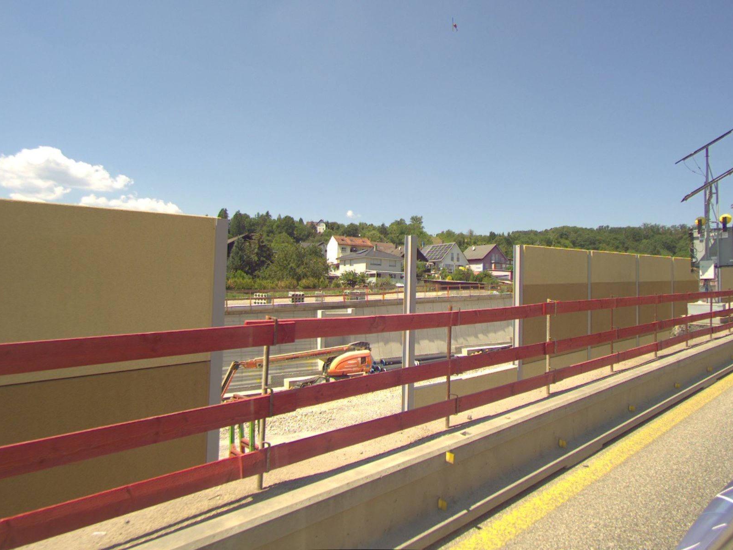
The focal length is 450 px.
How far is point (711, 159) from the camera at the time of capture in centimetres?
1586

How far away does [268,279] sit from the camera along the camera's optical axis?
6972 cm

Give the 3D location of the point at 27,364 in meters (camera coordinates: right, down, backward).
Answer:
(-4.77, 1.20, -6.40)

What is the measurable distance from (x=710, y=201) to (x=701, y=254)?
1.81 metres

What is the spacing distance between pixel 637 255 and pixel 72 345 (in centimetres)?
2202

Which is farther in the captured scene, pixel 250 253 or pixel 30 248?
pixel 250 253

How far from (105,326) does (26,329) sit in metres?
0.98

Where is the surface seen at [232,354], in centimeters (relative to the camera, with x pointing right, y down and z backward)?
(-889, 508, -3029)

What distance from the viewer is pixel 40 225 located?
21.4ft

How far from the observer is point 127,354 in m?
7.21

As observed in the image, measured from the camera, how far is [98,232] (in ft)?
23.0

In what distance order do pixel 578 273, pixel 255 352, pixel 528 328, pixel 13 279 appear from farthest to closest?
pixel 255 352 > pixel 578 273 > pixel 528 328 > pixel 13 279

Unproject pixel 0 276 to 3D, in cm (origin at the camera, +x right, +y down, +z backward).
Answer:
(-502, 2, -623)

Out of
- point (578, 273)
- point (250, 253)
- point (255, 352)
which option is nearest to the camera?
point (578, 273)

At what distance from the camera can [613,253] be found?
62.9ft

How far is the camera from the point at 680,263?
2476 centimetres

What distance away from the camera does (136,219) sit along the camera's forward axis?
7363mm

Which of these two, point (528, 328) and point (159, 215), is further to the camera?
point (528, 328)

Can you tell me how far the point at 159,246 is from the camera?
7.57 meters

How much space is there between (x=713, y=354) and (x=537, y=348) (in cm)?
853

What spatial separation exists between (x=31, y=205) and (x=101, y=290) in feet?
4.88

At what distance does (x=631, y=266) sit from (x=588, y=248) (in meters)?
4.25

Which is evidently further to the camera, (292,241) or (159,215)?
(292,241)
